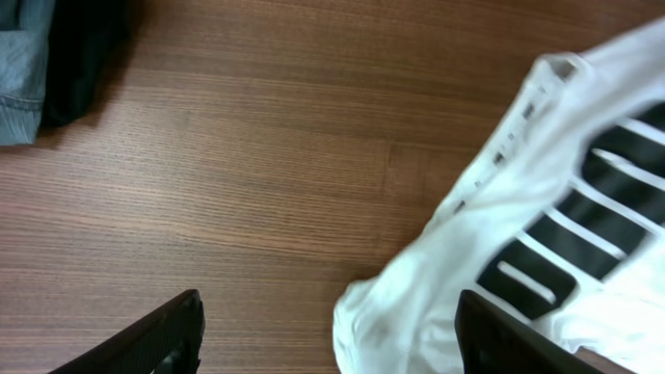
Would a 350 mm advance of the TCP along its approach vector fall short of the black garment @ column 88, row 26?
Answer: Nope
In image space from the wrist cam, does the gripper go up or down toward the black garment @ column 88, row 26?
Answer: Up
The white T-shirt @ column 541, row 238, relative to the gripper: left side or right side?
Answer: Right
Which vertical way does the arm shift, in its camera's picture, to aim straight at the pale grey-blue garment @ column 17, row 97?
Answer: Up
Would lining up on the black garment @ column 88, row 26 mean heading right?
Answer: Nope
Given the gripper's current pointing direction, how far ahead of the fingertips is the pale grey-blue garment @ column 17, row 97? Measure in mm.
Answer: 139 mm
how far ahead of the gripper tips is the white T-shirt along its axis
Measure in mm.
Answer: 169 mm
left shift needed to align gripper with the pale grey-blue garment @ column 17, row 97?
Answer: Yep
